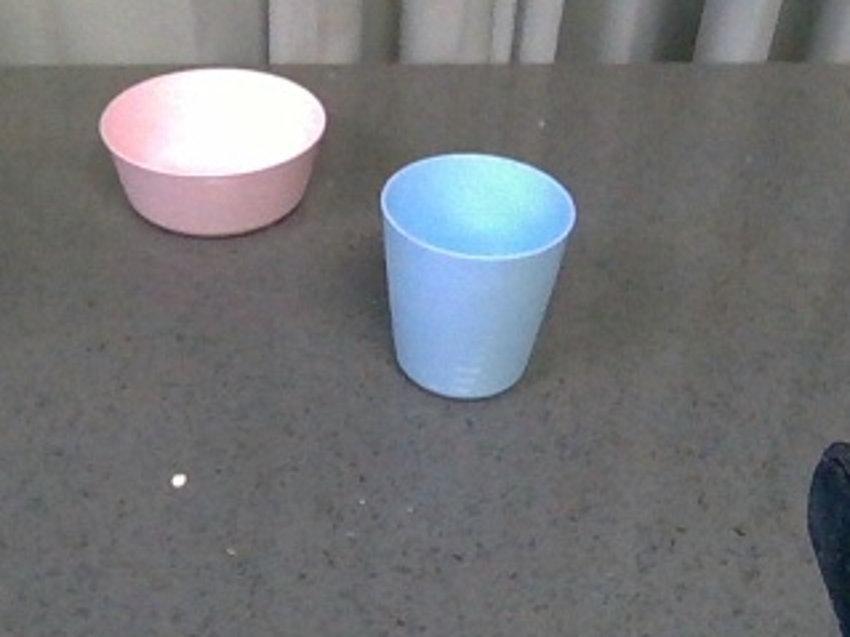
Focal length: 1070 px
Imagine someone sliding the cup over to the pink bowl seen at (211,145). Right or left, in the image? Left.
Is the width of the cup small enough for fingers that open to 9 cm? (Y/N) Y.
